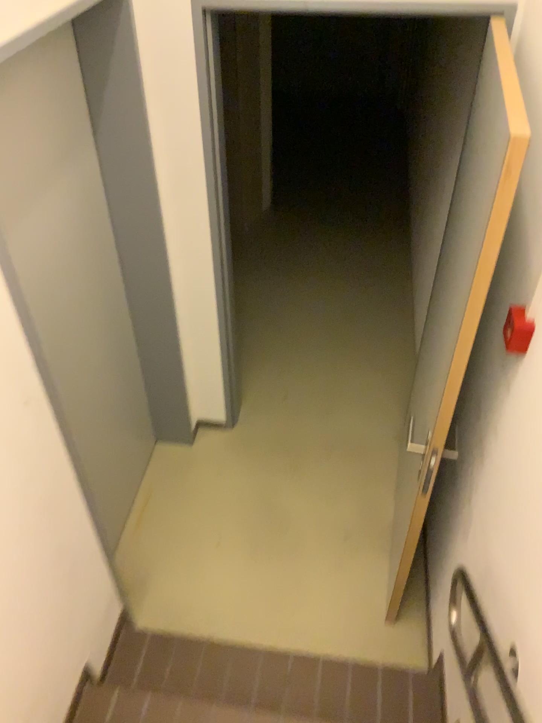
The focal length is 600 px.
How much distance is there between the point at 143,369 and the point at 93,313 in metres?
0.64

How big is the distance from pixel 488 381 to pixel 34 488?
1.29 m

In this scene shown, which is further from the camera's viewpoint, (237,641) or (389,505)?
(389,505)

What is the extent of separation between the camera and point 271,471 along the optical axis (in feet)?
10.0

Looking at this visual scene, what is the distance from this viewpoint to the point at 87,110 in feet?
6.74

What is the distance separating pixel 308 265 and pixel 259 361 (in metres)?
1.12

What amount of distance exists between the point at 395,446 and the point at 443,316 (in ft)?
5.20

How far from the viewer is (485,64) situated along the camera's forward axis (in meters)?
1.95

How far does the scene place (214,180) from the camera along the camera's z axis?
2.41 meters

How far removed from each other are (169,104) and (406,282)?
8.38 feet

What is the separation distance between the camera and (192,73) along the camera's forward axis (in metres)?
2.06

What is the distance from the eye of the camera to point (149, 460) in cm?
311

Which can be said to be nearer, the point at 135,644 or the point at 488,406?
the point at 488,406

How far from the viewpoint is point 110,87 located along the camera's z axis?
6.60 ft

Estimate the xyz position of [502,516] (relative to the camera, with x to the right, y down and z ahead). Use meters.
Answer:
(0.58, 0.41, 1.51)

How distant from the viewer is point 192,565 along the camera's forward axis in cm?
265

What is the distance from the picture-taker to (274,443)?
3199mm

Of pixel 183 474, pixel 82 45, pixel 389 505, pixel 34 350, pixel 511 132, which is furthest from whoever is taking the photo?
pixel 183 474

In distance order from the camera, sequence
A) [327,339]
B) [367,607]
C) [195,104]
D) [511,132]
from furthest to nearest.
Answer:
[327,339]
[367,607]
[195,104]
[511,132]

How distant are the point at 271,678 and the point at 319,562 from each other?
2.05 ft

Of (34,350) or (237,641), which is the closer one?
(34,350)

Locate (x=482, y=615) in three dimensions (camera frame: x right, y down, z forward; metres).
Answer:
(0.54, 0.67, 1.54)

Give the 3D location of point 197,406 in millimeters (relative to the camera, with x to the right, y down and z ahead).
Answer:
(-372, 272, 3113)
